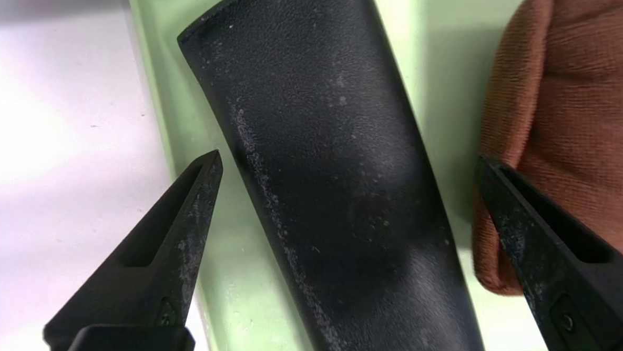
Input: What's the range from the camera to pixel (61, 105)?
1. 30.4 cm
2. 14.9 cm
3. 125.5 cm
4. 61.7 cm
Output: 2
Input: Camera distance of pixel (506, 236)?
1. 6.6 cm
2. 15.4 cm
3. 10.1 cm
4. 23.4 cm
Output: 3
Input: Does pixel (159, 189) appear deeper in the image than the black case @ (326, 167)?
1. No
2. Yes
Output: 2
Input: Please tell me the depth of pixel (304, 262) as seen from the camera.
1. 13.0 cm
2. 2.3 cm
3. 4.1 cm
4. 7.3 cm
Output: 1
